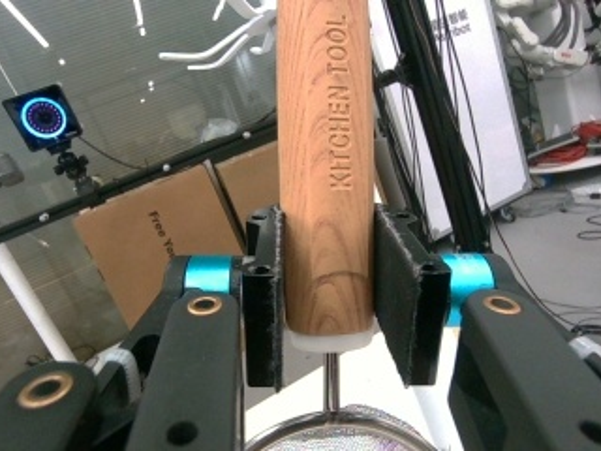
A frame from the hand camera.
**Question:** Which has the larger distance to the camera, the spot at (x=524, y=19) or the spot at (x=329, y=260)?
**Answer:** spot at (x=524, y=19)

**Question:** Which has the larger distance to the camera, the spot at (x=378, y=357) or the spot at (x=68, y=113)?
**Answer:** spot at (x=68, y=113)

**Question:** Tell me the distance from the camera to the spot at (x=570, y=194). Measure in m. Just the number.
**Answer:** 2.42

**Question:** Work out how far the spot at (x=107, y=106) is from the camera's viewpoint. Measure in m. Just the number.
**Answer:** 2.38

**Question:** please estimate depth for the spot at (x=524, y=170)
Measure in m. Just the number.
**Answer:** 2.49

**Question:** What's the 3D distance the spot at (x=107, y=106) to the spot at (x=524, y=19)? Measure in m. Just the number.
**Answer:** 2.49

**Question:** Give the 3D distance separating the spot at (x=524, y=170) and the spot at (x=329, y=260). Measure in m. Just the number.
**Answer:** 2.76

